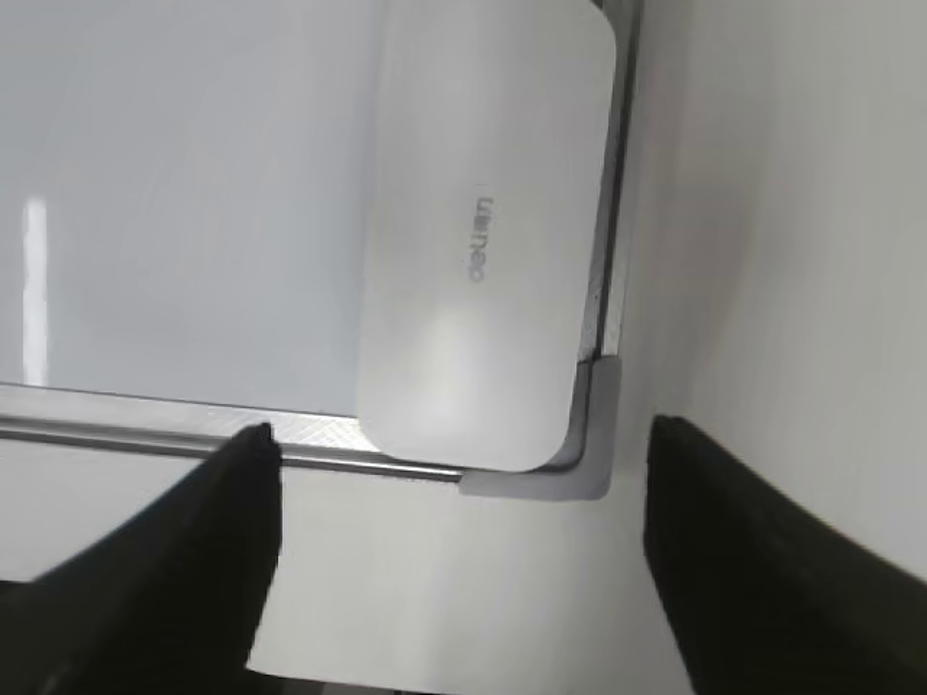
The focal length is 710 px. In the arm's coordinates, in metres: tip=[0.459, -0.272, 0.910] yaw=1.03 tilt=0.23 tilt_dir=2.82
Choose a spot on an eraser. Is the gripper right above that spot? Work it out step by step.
Eraser: pixel (485, 239)
Going straight down, the gripper lands at: (469, 342)
Gap right in the image: about 0.005 m
Gap up in the image: about 0.030 m
Image right, in the arm's axes = (cos(yaw), sin(yaw)) = (cos(1.03), sin(1.03)) = (0.515, 0.857)
Image up, in the arm's axes = (-sin(yaw), cos(yaw)) = (-0.857, 0.515)
Move = gap right * image right + gap up * image up = 0.005 * (0.515, 0.857) + 0.030 * (-0.857, 0.515) = (-0.023, 0.020) m
Target = tip + move = (0.459, -0.272) + (-0.023, 0.020) = (0.436, -0.252) m
Length of the move = sqrt((-0.023)^2 + 0.020^2) = 0.030 m
Lined up (within 0.02 m)? 0.030 >= 0.02, so no
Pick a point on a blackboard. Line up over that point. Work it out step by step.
Blackboard: pixel (175, 190)
Going straight down, the gripper lands at: (469, 342)
Gap right in the image: about -0.094 m
Gap up in the image: about 0.044 m
Image right, in the arm's axes = (cos(yaw), sin(yaw)) = (cos(1.03), sin(1.03)) = (0.515, 0.857)
Image up, in the arm's axes = (-sin(yaw), cos(yaw)) = (-0.857, 0.515)
Move = gap right * image right + gap up * image up = -0.094 * (0.515, 0.857) + 0.044 * (-0.857, 0.515) = (-0.086, -0.058) m
Target = tip + move = (0.459, -0.272) + (-0.086, -0.058) = (0.373, -0.330) m
Length of the move = sqrt((-0.086)^2 + (-0.058)^2) = 0.104 m
Lined up before the move (within 0.02 m)? 0.104 >= 0.02, so no
